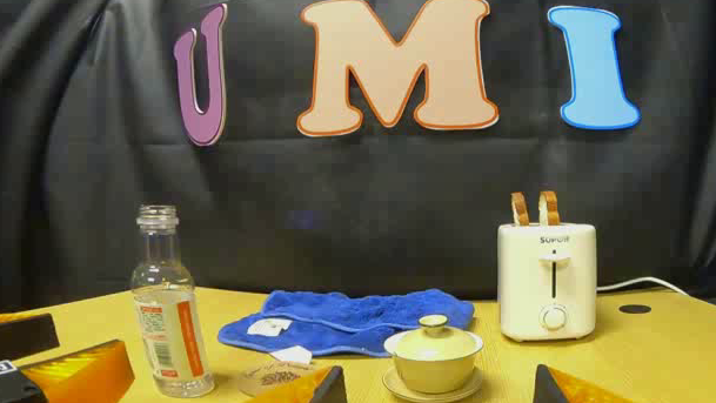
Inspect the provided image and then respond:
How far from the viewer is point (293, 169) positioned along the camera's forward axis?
0.723 meters

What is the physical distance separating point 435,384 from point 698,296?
670 mm

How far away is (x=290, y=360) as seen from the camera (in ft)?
1.328

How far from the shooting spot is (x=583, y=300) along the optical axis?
0.388m

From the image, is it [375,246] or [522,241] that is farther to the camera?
[375,246]

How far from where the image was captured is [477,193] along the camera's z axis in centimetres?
64.9

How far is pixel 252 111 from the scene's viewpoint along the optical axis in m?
0.732

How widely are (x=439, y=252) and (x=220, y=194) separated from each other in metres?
0.471

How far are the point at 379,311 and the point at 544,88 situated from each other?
53.5 cm

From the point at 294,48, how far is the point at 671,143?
784 mm

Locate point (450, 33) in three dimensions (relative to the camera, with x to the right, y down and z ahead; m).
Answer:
(0.160, -0.367, 0.637)

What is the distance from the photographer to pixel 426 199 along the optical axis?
0.671 metres

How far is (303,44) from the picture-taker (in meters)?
0.698

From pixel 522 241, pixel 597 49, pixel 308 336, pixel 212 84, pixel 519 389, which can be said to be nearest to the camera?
pixel 519 389

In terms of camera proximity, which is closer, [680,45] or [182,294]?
[182,294]

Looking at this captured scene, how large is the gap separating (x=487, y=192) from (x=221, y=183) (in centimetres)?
53.7

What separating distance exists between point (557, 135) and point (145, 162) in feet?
3.000

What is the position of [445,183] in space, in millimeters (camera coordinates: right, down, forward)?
(156, -36, 661)

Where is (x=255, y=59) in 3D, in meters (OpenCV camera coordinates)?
(-0.230, -0.334, 0.725)

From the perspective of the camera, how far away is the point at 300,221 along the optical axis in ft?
2.414

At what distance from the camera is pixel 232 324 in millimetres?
527

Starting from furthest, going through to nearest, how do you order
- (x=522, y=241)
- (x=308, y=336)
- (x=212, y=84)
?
(x=212, y=84)
(x=308, y=336)
(x=522, y=241)
